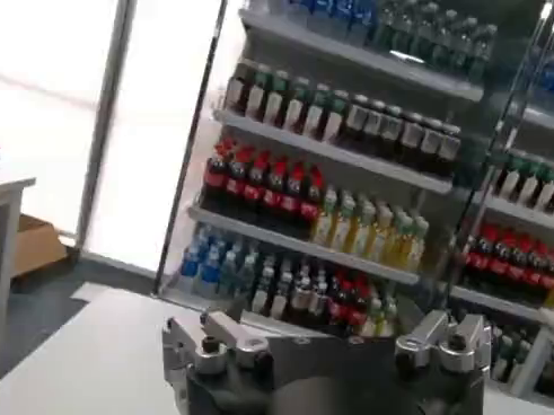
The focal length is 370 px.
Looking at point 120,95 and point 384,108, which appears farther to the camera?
point 120,95

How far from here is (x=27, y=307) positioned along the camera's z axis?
166.6cm

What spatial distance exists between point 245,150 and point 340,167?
431mm

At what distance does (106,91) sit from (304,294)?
139.9 cm

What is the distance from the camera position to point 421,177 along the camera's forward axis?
1.308m

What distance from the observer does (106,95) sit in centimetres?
190.0

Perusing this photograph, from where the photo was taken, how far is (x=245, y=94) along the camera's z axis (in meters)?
1.321

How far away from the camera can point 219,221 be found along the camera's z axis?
52.98 inches

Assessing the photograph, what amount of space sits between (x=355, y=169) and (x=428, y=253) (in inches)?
19.28

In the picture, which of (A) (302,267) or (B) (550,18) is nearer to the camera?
(B) (550,18)

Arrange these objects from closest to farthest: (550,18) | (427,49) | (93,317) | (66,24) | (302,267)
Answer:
1. (93,317)
2. (550,18)
3. (427,49)
4. (302,267)
5. (66,24)

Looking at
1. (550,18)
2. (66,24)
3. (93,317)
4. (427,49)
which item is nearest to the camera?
(93,317)

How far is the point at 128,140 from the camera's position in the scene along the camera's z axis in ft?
6.439

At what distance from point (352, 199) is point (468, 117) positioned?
20.60 inches

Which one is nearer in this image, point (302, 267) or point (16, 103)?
point (302, 267)

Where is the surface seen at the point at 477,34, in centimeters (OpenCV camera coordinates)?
(70.7, -60.9, 126.6)

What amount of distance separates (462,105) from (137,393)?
1.448 metres

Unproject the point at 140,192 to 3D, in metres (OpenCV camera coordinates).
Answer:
(-0.715, -0.079, 2.007)

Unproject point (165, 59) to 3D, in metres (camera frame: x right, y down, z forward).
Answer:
(-0.547, -0.729, 1.874)

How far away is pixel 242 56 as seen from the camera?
154.1 cm

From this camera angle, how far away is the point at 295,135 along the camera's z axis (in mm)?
1300

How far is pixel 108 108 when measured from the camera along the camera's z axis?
1.918 m

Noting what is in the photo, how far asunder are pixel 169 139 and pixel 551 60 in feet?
5.504
